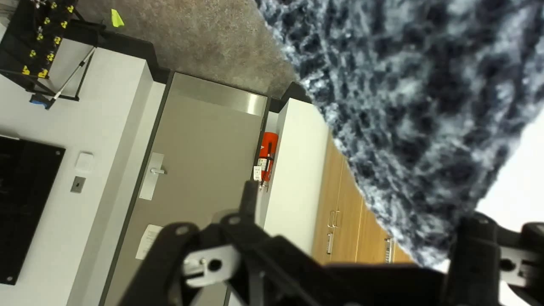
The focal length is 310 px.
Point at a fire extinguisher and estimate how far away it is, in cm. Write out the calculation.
Position in the image: (269, 145)
Endpoints: (261, 185), (271, 132)
Apparent size = √((271 - 261)² + (185 - 132)²) = 54 px
Physical size ≈ 44.2 cm
Depth = focal length × physical size / apparent size = 310 × 44.2 / 54 = 253.7 cm
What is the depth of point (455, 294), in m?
0.07
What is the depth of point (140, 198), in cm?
232.3
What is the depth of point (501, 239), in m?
0.11
